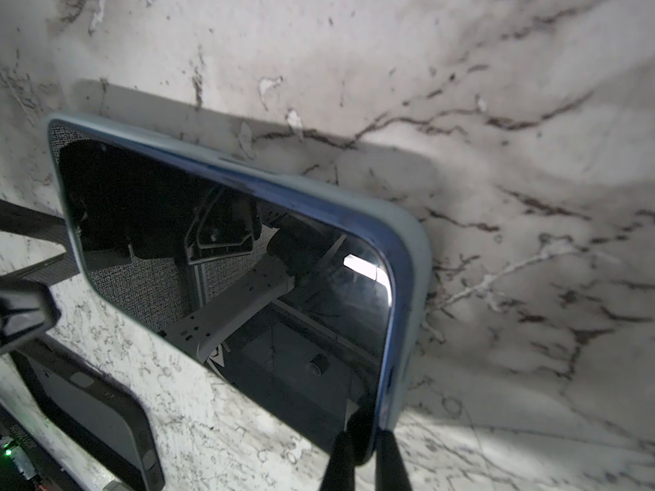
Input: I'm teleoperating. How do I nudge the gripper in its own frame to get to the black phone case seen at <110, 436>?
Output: 17.5 centimetres left / 12.6 centimetres down / 10.1 centimetres forward.
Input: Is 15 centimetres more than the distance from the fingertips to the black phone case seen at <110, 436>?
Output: Nope.
